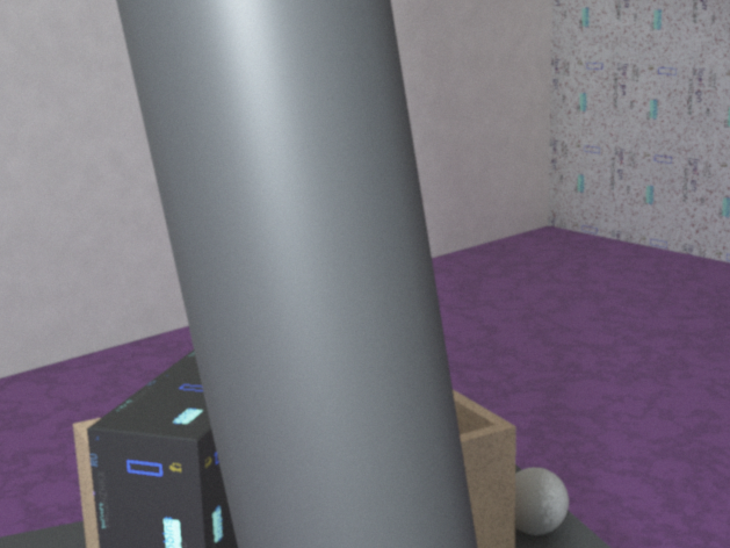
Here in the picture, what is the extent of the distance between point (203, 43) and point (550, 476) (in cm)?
70.4

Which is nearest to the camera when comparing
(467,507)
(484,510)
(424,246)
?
(424,246)

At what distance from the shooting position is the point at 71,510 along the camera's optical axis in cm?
238.7

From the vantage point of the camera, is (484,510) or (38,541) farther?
(38,541)

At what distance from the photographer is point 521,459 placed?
255.1cm

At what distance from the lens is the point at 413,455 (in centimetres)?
33.2

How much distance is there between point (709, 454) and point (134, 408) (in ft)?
7.347

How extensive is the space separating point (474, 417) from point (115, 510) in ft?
1.415

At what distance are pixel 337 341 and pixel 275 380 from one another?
22 mm

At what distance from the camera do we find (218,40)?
292mm

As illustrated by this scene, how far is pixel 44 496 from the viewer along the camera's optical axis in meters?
2.454

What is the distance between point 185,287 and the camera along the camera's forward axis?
33.5 cm

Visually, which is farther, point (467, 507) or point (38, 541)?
point (38, 541)

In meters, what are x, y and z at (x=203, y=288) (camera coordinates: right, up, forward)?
(-0.047, -0.004, 0.322)

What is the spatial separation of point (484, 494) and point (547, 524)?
82 mm

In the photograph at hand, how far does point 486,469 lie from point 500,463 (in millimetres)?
14

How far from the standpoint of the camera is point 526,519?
91.3 centimetres

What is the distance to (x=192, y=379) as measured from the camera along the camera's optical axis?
0.569 meters

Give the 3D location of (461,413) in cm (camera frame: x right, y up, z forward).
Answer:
(8.1, -11.8, 91.7)

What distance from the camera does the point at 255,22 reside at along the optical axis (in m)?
0.290

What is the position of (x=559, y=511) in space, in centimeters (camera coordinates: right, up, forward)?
(16.5, -20.0, 91.5)

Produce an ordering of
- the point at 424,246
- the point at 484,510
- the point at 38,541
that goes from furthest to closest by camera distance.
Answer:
the point at 38,541 → the point at 484,510 → the point at 424,246
